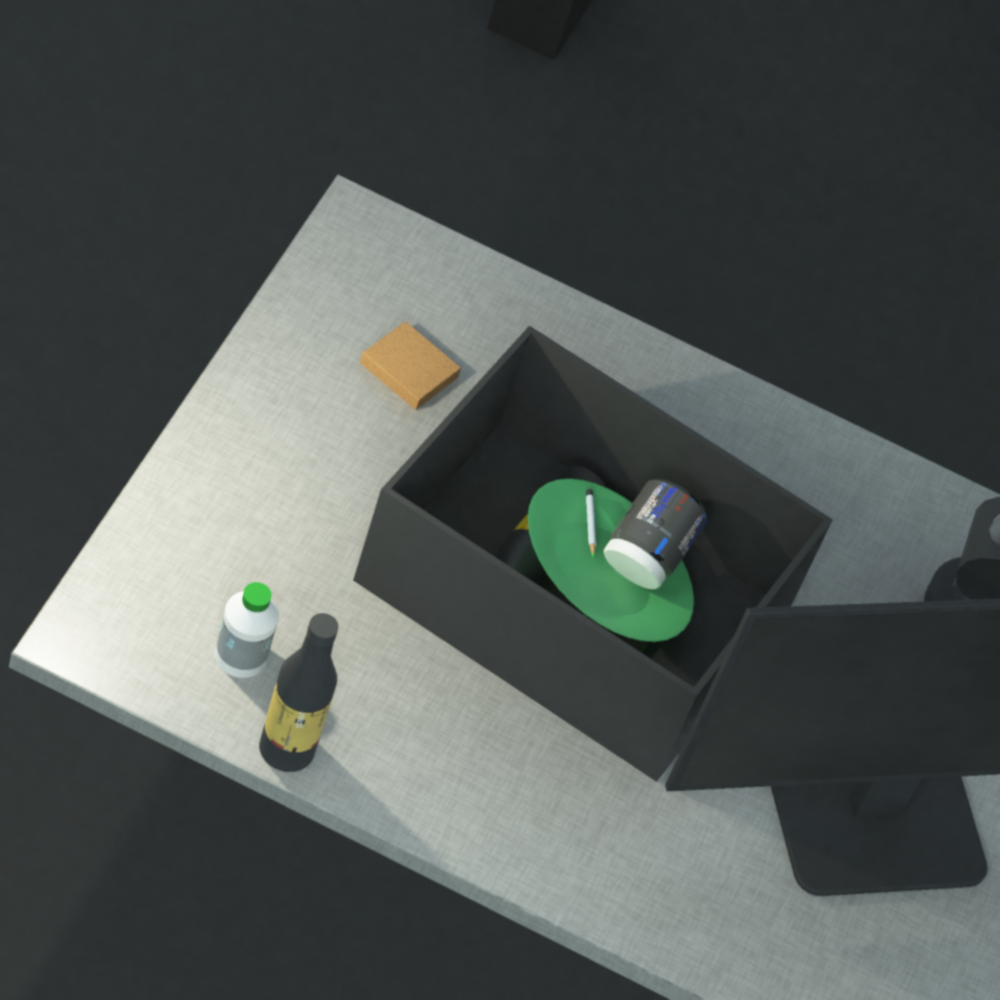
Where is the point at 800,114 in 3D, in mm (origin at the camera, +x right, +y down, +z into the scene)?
(467, -600, 5523)

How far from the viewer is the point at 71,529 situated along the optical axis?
4.768 m

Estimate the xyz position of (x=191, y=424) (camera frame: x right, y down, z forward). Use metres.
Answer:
(-0.345, -0.084, 3.966)

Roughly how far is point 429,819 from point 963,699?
571 mm

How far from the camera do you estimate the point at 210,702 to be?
3.753 meters

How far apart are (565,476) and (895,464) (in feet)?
1.412

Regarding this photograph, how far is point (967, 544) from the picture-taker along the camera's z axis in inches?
154.97

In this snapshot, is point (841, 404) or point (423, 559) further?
point (841, 404)

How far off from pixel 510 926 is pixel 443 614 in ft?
2.727

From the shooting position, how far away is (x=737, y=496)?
12.822 ft

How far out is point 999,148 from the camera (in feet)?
18.275

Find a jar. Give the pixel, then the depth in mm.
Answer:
(655,533), 3850 mm

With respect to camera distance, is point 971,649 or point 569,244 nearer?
point 971,649

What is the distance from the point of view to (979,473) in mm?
5163

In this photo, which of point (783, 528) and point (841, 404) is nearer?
point (783, 528)

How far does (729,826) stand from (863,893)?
159 millimetres

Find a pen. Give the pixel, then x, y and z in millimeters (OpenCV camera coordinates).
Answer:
[591, 520], at (101, 23, 3915)

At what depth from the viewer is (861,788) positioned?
3.804 m

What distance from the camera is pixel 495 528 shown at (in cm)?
396.5
